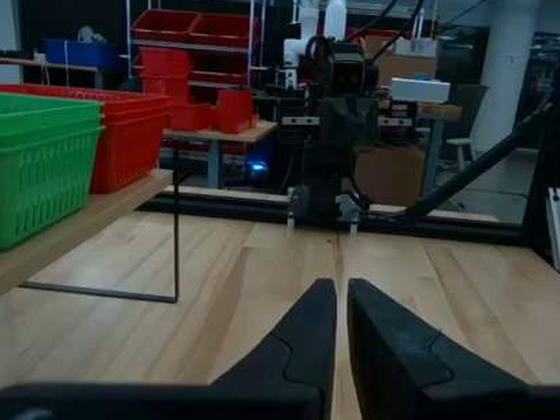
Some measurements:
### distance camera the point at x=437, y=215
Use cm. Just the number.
85.0

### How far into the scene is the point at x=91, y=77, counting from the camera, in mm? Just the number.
4822

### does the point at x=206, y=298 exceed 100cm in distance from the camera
Nope

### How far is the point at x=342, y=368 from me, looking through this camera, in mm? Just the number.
412

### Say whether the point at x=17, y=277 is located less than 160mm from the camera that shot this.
Nope

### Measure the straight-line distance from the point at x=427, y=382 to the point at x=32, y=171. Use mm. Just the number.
249

